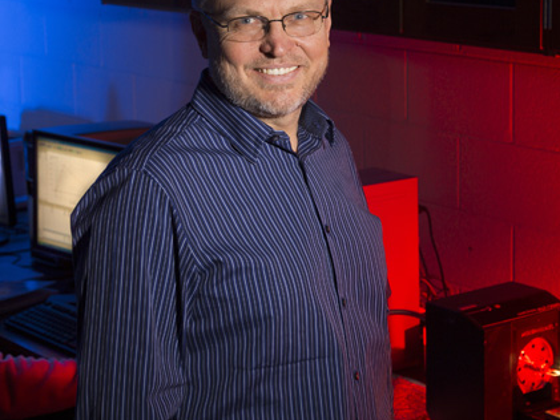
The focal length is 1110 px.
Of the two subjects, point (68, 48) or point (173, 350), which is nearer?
point (173, 350)

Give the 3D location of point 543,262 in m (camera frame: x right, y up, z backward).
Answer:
(0.59, -0.12, -2.49)

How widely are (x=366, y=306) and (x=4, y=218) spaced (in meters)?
2.21

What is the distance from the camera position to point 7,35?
13.8ft

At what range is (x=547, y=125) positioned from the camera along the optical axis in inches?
94.6

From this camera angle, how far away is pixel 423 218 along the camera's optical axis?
275cm

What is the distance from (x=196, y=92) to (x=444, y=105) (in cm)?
123

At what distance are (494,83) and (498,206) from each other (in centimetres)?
29

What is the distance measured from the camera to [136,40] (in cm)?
362

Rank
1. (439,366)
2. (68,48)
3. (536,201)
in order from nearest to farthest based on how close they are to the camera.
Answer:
1. (439,366)
2. (536,201)
3. (68,48)

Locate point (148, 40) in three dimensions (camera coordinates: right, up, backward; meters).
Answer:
(-0.43, 0.55, -3.58)

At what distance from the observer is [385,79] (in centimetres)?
277

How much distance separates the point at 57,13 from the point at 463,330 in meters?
2.43

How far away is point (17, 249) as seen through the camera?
345 cm

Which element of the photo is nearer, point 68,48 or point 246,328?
point 246,328

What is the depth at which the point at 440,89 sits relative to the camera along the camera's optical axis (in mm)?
2617

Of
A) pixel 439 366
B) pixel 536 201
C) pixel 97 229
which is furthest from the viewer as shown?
pixel 536 201

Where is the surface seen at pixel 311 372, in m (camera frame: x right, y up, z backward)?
(0.04, -0.21, -1.40)

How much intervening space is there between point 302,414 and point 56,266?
76.9 inches

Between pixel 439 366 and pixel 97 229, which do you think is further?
pixel 439 366

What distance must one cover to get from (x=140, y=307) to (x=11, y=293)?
1.74 m

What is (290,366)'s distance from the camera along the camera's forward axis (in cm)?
138

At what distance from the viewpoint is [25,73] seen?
4.16 metres
